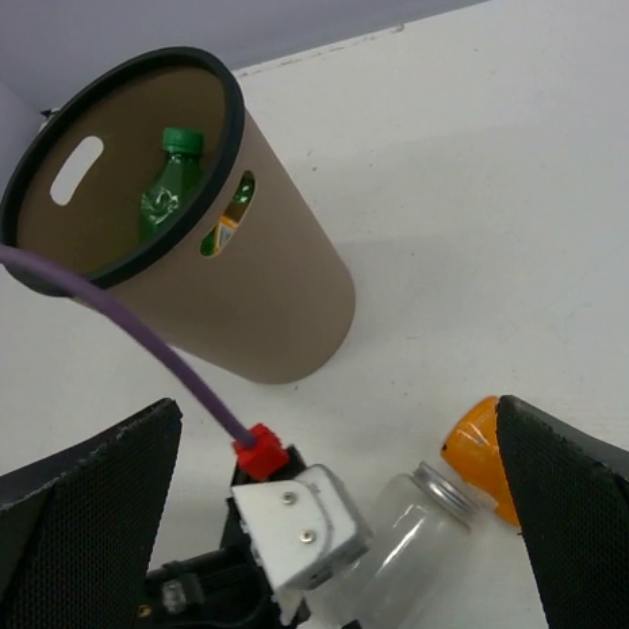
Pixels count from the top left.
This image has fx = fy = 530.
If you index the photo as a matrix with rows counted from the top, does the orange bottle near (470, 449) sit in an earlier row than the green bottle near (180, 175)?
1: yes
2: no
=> 2: no
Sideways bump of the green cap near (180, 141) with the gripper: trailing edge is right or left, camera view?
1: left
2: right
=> 2: right
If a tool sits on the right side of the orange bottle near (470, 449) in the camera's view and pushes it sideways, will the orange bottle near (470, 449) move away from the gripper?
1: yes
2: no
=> 2: no
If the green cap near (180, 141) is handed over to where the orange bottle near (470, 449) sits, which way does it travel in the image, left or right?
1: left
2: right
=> 2: right
